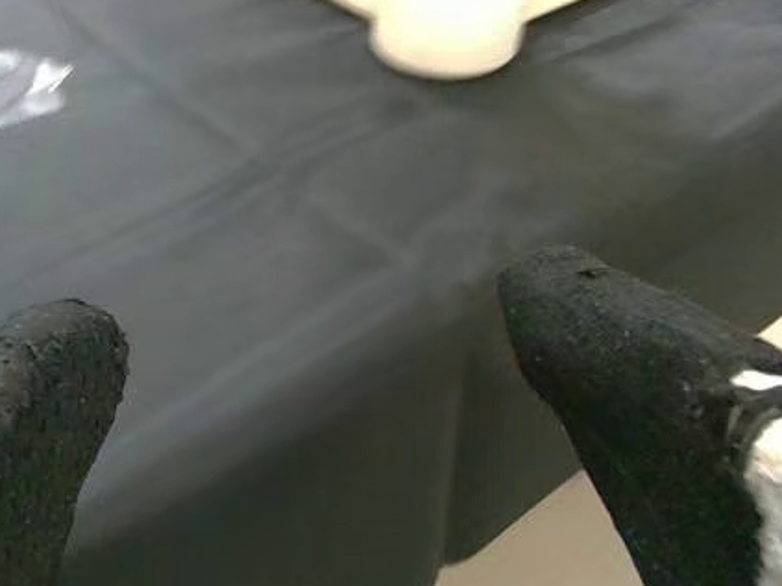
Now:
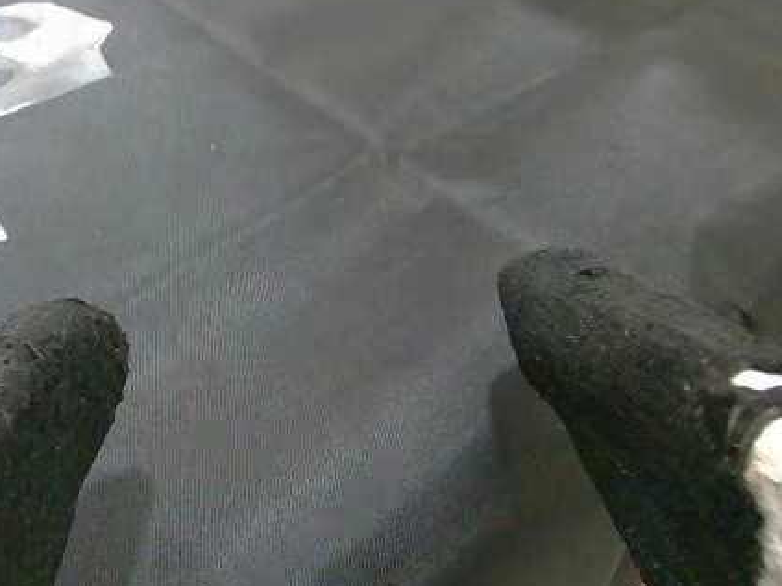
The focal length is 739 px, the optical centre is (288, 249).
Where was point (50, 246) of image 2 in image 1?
[1, 231]
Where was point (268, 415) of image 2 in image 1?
[150, 348]
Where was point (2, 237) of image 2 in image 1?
out of view
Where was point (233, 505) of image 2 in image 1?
hidden
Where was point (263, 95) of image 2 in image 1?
[185, 124]
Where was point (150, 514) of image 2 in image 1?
hidden
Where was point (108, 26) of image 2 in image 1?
[68, 71]
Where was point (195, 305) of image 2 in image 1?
[106, 273]
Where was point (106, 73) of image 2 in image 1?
[62, 106]
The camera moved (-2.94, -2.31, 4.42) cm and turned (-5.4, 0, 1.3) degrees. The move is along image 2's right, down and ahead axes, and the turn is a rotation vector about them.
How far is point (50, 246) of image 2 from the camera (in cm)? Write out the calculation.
Match in image 1: (1, 231)
Lens distortion: small
With the camera's turn undone = (1, 231) rotated by (5.4, 0, -1.3) degrees = (-2, 168)
Parallax in y = 168 - 246 = -78 px
Pixels from centre = 168 - 249 = -81 px
Depth = (focal length × move down - pixels from centre × move ahead) / parallax = (739 × (-2.31) - (-81) × 4.42) / (-78) = (-1707.09 - (-358.02)) / (-78) = -1349.07 / (-78) = 17.3 cm
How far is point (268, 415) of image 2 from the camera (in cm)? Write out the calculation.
Match in image 1: (150, 348)
Lens distortion: small
With the camera's turn undone = (150, 348) rotated by (5.4, 0, -1.3) degrees = (153, 281)
Parallax in y = 281 - 415 = -134 px
Pixels from centre = 281 - 249 = 32 px
Depth = (focal length × move down - pixels from centre × move ahead) / parallax = (739 × (-2.31) - 32 × 4.42) / (-134) = (-1707.09 - 141.44) / (-134) = -1848.53 / (-134) = 13.8 cm
